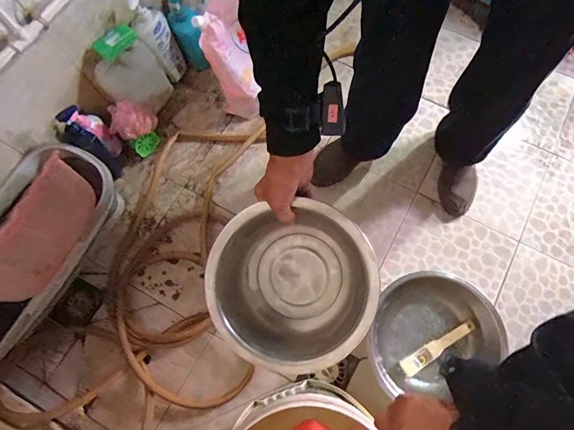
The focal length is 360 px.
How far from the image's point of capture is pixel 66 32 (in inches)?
33.62

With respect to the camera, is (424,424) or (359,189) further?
(359,189)

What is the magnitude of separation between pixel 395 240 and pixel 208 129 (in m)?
0.653

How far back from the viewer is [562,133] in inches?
40.70

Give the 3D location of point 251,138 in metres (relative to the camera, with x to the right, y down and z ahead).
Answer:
(-0.105, -0.228, 1.079)

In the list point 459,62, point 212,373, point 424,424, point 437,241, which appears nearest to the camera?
point 424,424

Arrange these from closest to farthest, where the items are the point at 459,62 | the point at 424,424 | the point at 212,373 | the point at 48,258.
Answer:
the point at 424,424, the point at 48,258, the point at 212,373, the point at 459,62

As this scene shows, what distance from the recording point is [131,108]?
101.1cm

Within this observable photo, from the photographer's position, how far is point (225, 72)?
963mm

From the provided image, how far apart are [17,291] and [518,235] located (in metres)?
1.185

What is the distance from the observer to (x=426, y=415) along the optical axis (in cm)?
43.8

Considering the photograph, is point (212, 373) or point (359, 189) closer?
point (212, 373)

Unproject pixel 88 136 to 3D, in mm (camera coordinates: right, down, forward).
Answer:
(-491, -194, 922)

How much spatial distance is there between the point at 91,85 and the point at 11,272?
1.823ft

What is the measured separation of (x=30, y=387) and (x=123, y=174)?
0.571m

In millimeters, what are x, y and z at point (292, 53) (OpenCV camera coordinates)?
(7, -196, 434)

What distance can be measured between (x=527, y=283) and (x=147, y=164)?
1120 mm

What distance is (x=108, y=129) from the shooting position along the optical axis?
994mm

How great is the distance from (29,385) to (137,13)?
941mm

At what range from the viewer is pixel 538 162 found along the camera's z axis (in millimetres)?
1009

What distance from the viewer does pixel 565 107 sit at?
1069mm

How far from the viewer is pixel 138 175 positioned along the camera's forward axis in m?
1.079

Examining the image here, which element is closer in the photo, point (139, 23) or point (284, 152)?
point (284, 152)
